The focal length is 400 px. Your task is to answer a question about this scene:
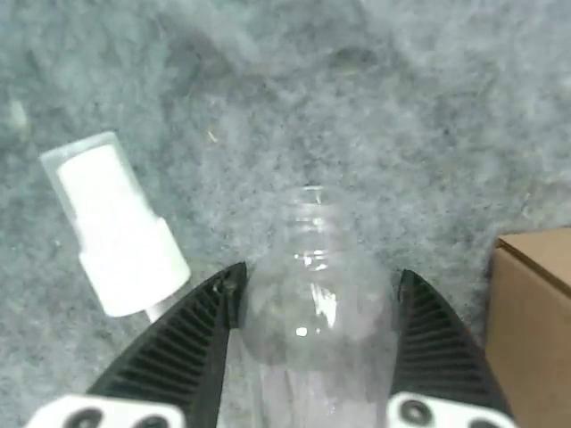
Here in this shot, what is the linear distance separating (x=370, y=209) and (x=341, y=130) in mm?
27

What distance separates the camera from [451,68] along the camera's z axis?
0.379 feet

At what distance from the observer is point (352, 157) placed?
12.3cm

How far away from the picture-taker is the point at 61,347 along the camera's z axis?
5.36 inches

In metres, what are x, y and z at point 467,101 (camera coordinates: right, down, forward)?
(0.051, -0.034, 0.119)

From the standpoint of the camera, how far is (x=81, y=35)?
0.11 m

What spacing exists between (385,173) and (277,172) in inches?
1.33

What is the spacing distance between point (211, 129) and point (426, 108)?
63 millimetres

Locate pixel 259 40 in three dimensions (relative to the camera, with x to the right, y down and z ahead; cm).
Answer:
(-0.9, -4.7, 10.9)

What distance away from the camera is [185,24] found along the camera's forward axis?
0.11m

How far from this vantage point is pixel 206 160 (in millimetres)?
120

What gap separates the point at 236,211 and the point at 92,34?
62mm

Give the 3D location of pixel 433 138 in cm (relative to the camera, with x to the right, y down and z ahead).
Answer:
(4.2, -2.3, 12.2)

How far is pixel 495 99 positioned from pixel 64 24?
4.75 inches

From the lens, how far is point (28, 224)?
12.1 cm

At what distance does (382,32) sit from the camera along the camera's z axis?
111 mm

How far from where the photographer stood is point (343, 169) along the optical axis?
0.12m

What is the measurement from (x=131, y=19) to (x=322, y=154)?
0.06 metres
